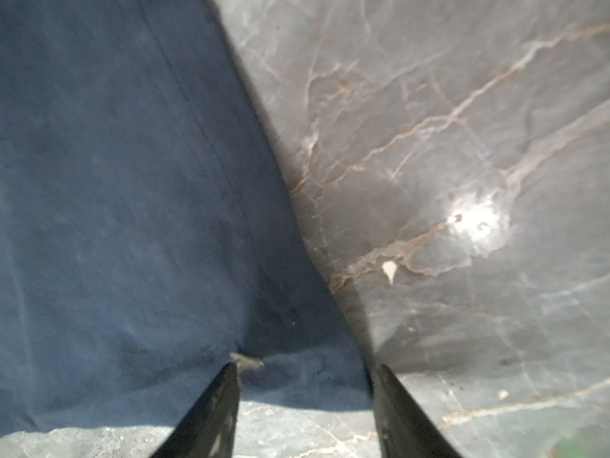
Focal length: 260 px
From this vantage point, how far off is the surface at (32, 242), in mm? 102
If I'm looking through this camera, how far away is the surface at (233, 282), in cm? 9.5
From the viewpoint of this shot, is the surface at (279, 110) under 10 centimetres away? yes
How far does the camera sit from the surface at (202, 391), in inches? 4.6
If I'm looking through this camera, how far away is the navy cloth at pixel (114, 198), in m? 0.089
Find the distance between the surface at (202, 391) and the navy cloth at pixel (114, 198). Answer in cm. 8.4
